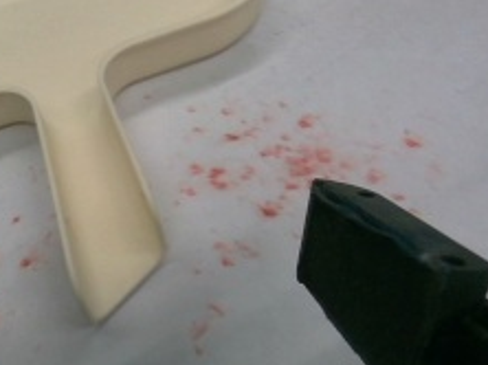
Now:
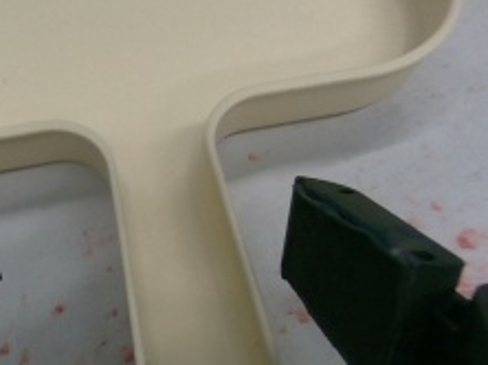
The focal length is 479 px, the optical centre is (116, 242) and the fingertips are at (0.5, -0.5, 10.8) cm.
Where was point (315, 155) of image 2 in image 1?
[192, 87]
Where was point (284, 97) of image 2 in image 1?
[156, 45]
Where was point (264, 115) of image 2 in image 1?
[150, 63]
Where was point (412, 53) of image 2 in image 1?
out of view
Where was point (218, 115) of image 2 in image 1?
[107, 62]
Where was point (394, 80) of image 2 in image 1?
[241, 18]
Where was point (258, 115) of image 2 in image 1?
[145, 64]
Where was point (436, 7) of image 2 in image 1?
out of view
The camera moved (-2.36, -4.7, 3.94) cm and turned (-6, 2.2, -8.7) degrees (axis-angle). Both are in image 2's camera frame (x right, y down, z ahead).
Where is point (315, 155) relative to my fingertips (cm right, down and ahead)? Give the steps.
In image 1: (192, 87)
Lens distortion: small
Corrected for the turn = (192, 87) rotated by (6, -2.2, 8.7) degrees = (203, 43)
Shift in x = 203 − 315 = -112 px
Pixels from centre = 203 − 116 = 87 px
Depth = (focal length × move right − pixels from centre × move ahead) / shift = (479 × (-2.36) − 87 × 3.94) / (-112) = (-1130.44 − 342.78) / (-112) = -1473.22 / (-112) = 13.2 cm
Right of the camera = (x − centre x) × depth / focal length = (315 − 116) × 13.2 / 479 = 5.5 cm
Down from the camera = (y − centre y) × depth / focal length = (155 − 242) × 13.2 / 479 = -2.4 cm
From the fingertips = (right, down, depth) − fingertips = (5.5, -2.4, 13.2) − (0.5, -0.5, 10.8) = (5.0, -1.9, 2.4) cm
Would closing now pinch that exact spot? no
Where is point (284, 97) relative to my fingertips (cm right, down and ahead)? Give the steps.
In image 1: (156, 45)
Lens distortion: small
Corrected for the turn = (156, 45) rotated by (6, -2.2, 8.7) degrees = (174, -8)
Shift in x = 174 − 284 = -110 px
Pixels from centre = 174 − 116 = 58 px
Depth = (focal length × move right − pixels from centre × move ahead) / shift = (479 × (-2.36) − 58 × 3.94) / (-110) = (-1130.44 − 228.52) / (-110) = -1358.96 / (-110) = 12.4 cm
Right of the camera = (x − centre x) × depth / focal length = (284 − 116) × 12.4 / 479 = 4.3 cm
Down from the camera = (y − centre y) × depth / focal length = (97 − 242) × 12.4 / 479 = -3.8 cm
From the fingertips = (right, down, depth) − fingertips = (4.3, -3.8, 12.4) − (0.5, -0.5, 10.8) = (3.8, -3.3, 1.6) cm
Would closing now pinch that exact spot? no
